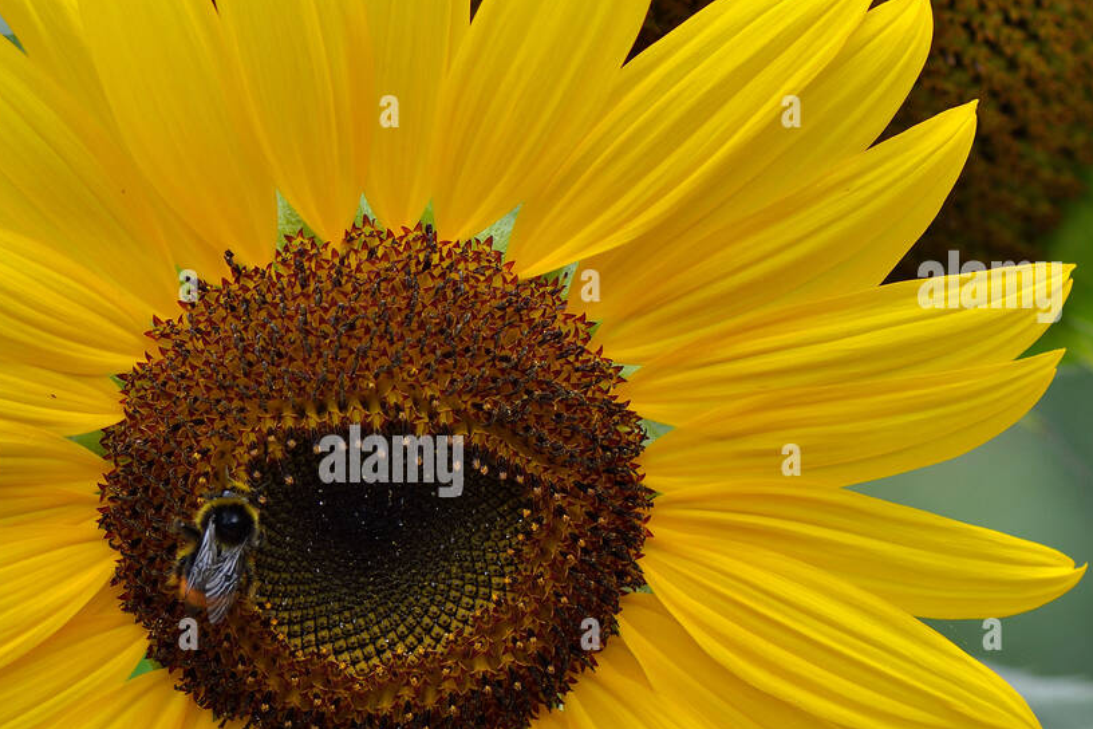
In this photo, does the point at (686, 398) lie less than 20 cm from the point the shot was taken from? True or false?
false
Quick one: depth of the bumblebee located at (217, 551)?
roughly 30.1 cm
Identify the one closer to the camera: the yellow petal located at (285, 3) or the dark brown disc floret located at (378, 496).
the yellow petal
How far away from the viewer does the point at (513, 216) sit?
roughly 30.0 cm
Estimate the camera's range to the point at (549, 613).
roughly 31.5 cm
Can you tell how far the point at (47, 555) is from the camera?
roughly 29.9 cm
